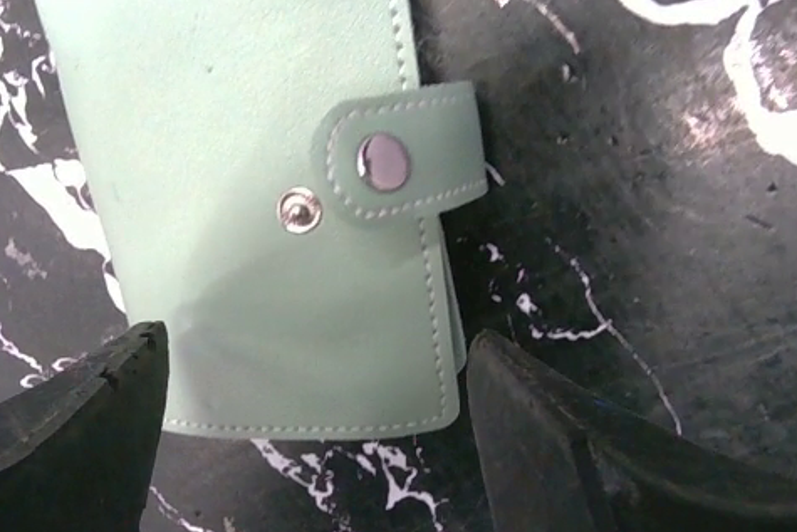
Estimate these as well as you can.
Is 0.8 inches more than the distance from the fingertips to the card holder at pixel <282, 163>? Return a boolean.
Answer:
False
